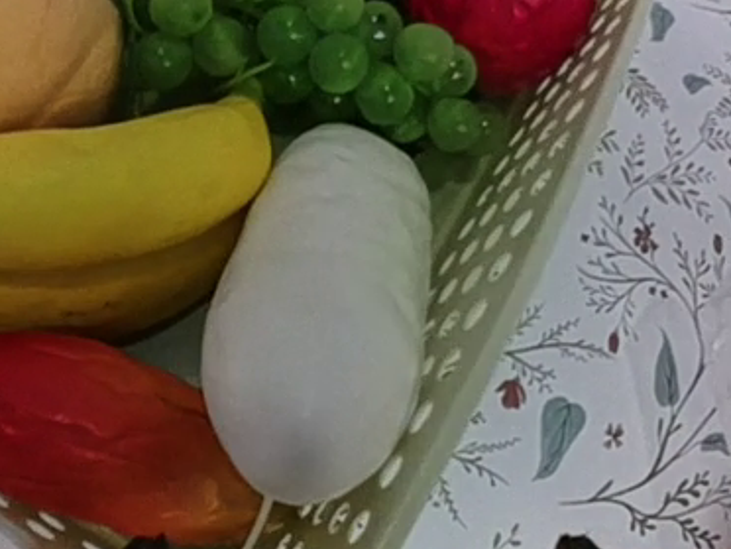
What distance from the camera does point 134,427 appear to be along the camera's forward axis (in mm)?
150

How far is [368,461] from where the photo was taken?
0.141m

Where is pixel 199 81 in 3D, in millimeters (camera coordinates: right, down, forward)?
(-52, -60, 198)

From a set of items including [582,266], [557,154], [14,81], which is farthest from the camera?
[582,266]

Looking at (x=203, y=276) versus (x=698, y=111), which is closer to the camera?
(x=203, y=276)

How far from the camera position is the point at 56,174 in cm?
14.6

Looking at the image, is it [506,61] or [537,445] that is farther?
[537,445]

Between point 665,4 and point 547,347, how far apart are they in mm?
214

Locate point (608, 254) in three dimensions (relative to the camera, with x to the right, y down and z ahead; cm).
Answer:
(10.2, -0.7, 26.9)

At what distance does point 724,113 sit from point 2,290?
1.111ft

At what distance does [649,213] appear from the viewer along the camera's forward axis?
0.923 feet

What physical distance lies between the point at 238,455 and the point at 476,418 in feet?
0.392

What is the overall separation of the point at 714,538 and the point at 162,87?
0.922 ft

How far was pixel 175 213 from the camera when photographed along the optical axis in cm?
16.1

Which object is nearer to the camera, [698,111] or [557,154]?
[557,154]

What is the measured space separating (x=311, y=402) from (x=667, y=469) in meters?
0.188

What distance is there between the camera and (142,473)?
0.147 m

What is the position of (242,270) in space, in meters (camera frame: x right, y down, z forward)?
(-0.029, -0.001, 0.156)

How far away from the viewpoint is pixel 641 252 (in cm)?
27.5

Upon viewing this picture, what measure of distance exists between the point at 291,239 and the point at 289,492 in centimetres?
6.0

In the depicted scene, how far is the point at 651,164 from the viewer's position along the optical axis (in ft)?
0.949

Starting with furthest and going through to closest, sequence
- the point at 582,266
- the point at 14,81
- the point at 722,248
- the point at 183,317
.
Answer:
the point at 722,248, the point at 582,266, the point at 183,317, the point at 14,81

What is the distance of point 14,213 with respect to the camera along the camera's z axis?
5.73 inches
